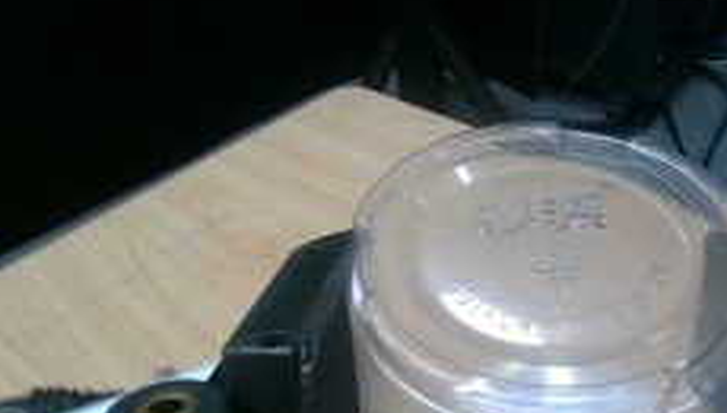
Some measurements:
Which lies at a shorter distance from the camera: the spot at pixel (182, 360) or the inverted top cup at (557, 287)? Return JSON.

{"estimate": "inverted top cup at (557, 287)"}

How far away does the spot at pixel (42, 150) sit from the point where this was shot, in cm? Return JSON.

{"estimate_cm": 116.5}

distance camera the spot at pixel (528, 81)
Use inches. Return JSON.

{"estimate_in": 64.3}

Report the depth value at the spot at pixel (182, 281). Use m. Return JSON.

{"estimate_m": 0.456}

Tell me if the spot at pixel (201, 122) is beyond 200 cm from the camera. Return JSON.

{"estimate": false}

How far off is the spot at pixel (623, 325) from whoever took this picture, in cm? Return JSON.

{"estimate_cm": 7.4}

